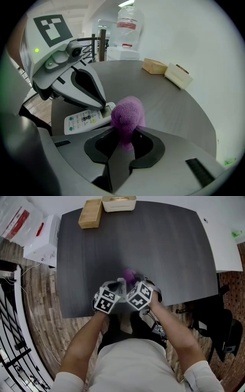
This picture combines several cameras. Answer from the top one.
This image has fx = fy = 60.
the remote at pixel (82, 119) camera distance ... 0.108 m.
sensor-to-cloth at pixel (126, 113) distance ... 0.082 m.
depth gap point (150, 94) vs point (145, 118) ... 0.071 m.
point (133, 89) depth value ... 0.232 m.
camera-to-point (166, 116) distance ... 0.172 m.
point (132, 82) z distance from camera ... 0.262 m.
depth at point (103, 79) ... 0.240 m.
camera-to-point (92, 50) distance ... 1.504 m.
